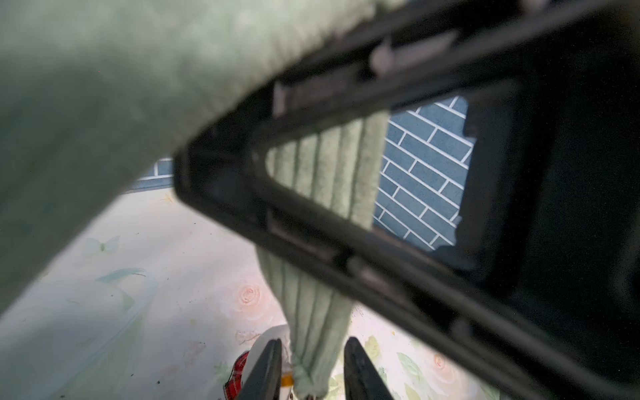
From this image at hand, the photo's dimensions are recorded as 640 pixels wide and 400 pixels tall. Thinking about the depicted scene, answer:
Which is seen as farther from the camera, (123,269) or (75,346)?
(123,269)

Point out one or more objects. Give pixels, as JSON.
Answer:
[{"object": "decoration", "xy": [237, 372]}]

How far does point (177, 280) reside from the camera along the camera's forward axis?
1.145 ft

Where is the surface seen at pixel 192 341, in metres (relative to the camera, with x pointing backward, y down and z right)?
(-0.297, 0.158, -0.160)

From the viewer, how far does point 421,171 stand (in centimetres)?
56.7

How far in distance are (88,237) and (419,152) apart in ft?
2.210

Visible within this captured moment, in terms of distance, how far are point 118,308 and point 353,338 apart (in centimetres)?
34.6

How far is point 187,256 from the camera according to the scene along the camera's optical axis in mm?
383

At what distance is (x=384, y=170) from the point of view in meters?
0.630

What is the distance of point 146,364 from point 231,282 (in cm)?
14.1

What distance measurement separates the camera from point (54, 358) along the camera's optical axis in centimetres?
24.1

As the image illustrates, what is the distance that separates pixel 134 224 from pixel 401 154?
0.603m

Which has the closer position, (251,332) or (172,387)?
(172,387)

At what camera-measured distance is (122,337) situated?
0.275 metres

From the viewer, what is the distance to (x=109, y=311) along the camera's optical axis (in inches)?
11.40

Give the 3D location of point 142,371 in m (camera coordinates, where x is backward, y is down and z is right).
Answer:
(-0.259, 0.170, -0.197)

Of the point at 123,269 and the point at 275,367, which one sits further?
the point at 123,269

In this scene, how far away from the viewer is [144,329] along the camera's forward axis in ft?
0.947
